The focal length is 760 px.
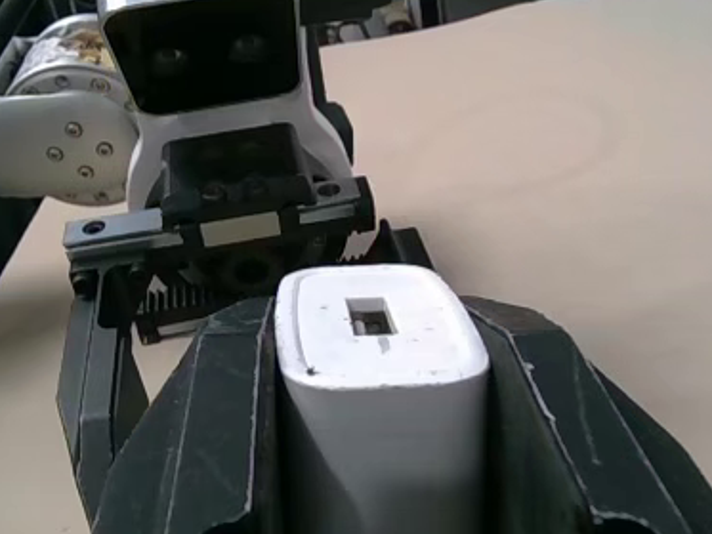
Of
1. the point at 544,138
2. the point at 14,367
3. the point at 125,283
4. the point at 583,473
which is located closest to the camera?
the point at 583,473

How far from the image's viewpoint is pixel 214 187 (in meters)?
0.177

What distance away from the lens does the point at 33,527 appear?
0.634 ft

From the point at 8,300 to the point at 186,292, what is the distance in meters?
0.194

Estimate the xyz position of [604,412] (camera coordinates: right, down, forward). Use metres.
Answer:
(0.022, 0.013, 0.069)

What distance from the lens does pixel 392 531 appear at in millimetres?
76

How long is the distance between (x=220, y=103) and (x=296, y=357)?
121mm

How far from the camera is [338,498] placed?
0.245 ft

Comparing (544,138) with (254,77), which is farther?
(544,138)

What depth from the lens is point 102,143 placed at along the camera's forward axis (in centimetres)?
26.1

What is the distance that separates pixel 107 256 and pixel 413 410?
0.395 ft

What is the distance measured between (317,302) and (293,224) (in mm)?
96

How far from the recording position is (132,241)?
0.568 ft

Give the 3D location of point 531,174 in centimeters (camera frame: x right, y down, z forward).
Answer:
(8.3, -4.4, 36.2)

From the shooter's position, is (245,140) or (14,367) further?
(14,367)

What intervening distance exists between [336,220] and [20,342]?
0.184 meters

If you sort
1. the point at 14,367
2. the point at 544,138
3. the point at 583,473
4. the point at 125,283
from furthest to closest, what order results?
the point at 544,138
the point at 14,367
the point at 125,283
the point at 583,473

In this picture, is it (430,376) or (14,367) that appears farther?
(14,367)

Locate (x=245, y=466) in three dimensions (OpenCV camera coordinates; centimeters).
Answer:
(-0.9, 1.6, 6.1)

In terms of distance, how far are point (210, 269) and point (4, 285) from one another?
22.1 centimetres

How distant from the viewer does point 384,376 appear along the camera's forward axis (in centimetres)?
7.3

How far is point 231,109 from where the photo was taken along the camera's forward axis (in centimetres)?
18.5

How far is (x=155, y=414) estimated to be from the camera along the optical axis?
68 millimetres
